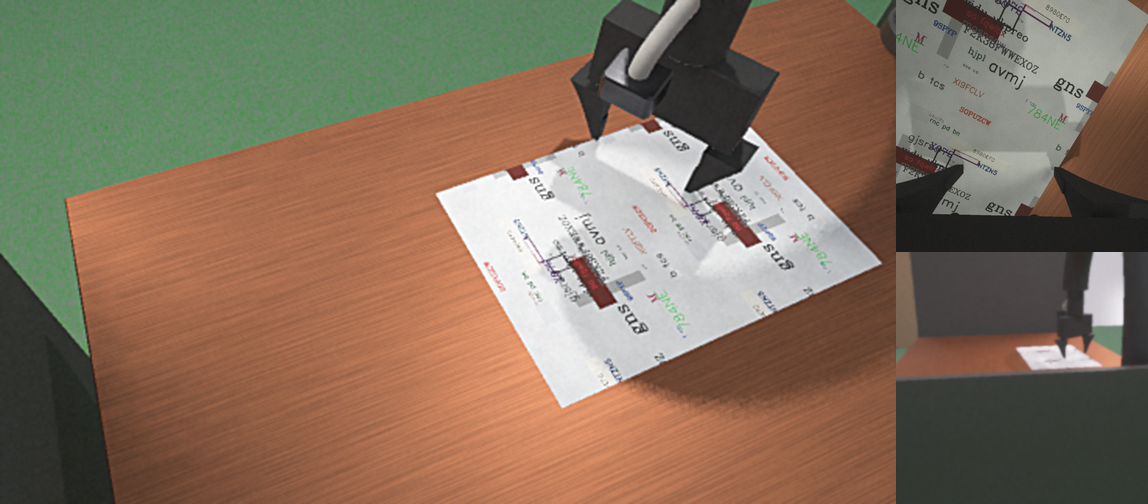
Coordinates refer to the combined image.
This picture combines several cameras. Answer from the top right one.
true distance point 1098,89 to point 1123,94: 2.4 cm.
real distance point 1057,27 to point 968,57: 8.0 cm.
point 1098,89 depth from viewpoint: 11.7 cm.
